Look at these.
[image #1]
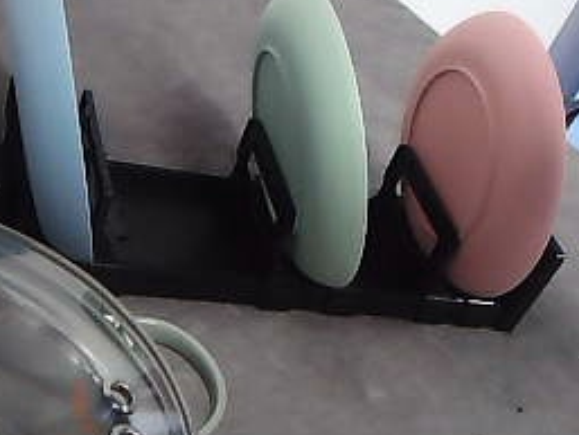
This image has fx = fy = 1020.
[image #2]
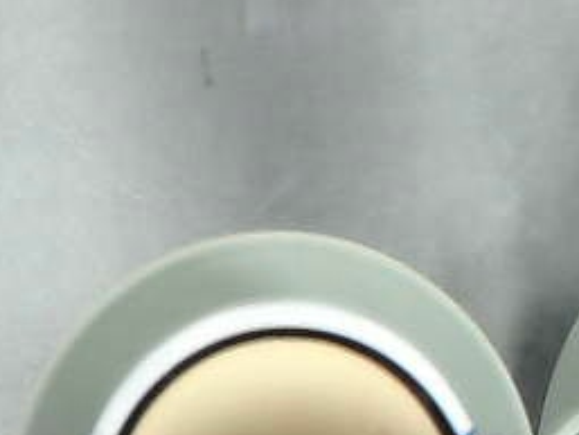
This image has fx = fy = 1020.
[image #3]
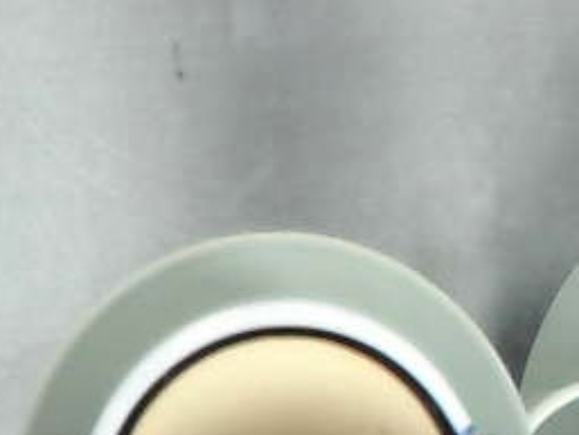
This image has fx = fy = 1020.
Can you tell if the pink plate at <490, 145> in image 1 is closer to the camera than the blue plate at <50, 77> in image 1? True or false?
False
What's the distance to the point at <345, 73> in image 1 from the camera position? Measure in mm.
586 mm
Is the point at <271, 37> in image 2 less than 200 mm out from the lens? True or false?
False
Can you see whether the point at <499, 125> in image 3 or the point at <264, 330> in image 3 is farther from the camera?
The point at <499, 125> in image 3
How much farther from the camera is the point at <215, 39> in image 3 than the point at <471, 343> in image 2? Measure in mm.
289 mm
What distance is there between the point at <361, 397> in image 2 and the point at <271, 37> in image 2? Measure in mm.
322 mm
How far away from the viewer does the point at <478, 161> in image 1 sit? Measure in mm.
678 mm
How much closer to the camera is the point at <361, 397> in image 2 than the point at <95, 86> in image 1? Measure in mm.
709 mm
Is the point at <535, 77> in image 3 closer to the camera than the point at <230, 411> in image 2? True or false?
False
